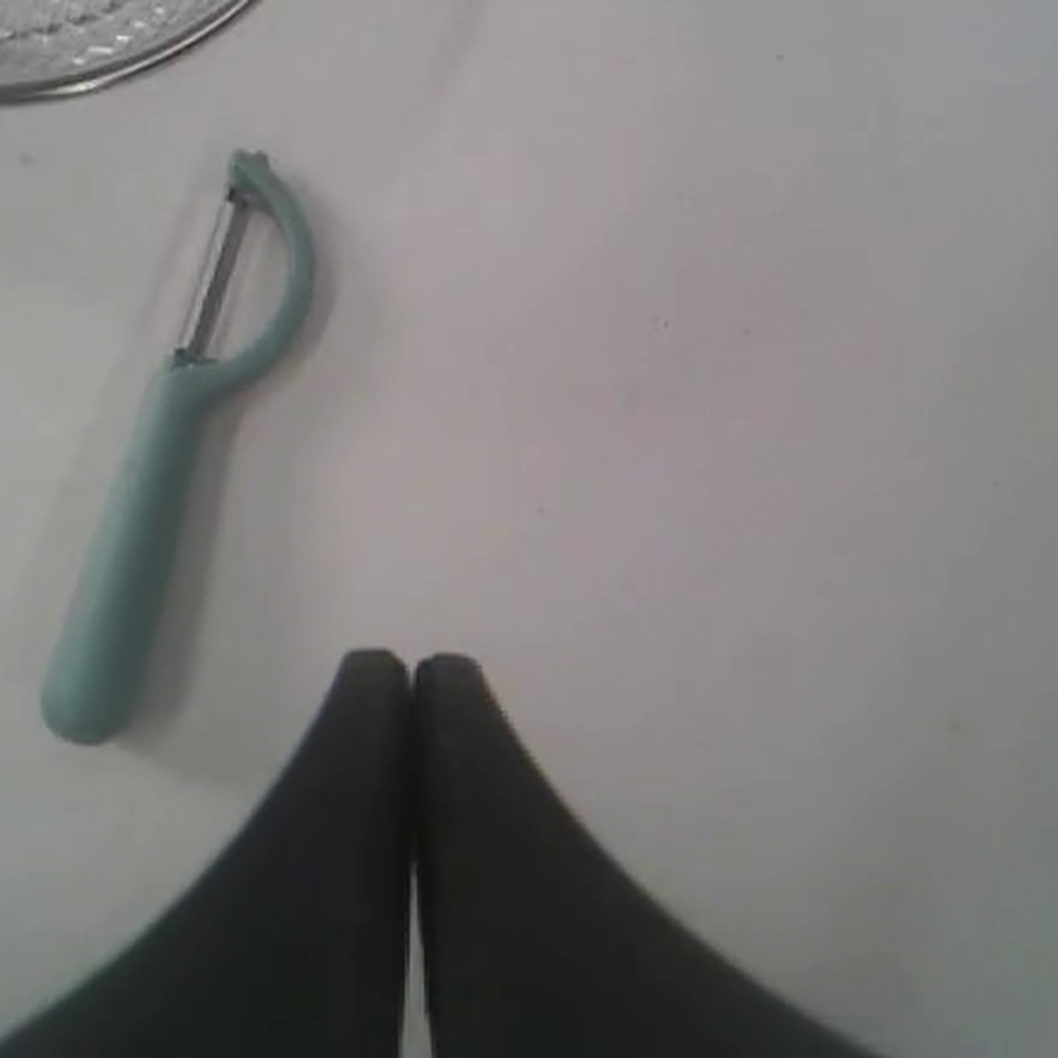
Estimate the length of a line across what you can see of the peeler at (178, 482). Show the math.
Actual size ≈ 15.6 cm
Endpoints: (83, 744), (286, 189)
Size in pixels = √((286 - 83)² + (744 - 189)²) = 591 px
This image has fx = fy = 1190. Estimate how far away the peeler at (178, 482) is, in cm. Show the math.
Depth = focal length × actual size / size in pixels = 1190 × 15.6 / 591 = 31.4 cm
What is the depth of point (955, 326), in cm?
34.8
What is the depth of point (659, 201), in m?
0.347
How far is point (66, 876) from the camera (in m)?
0.306
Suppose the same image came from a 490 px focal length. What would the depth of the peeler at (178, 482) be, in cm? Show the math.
Depth = focal length × actual size / size in pixels = 490 × 15.6 / 591 = 12.9 cm
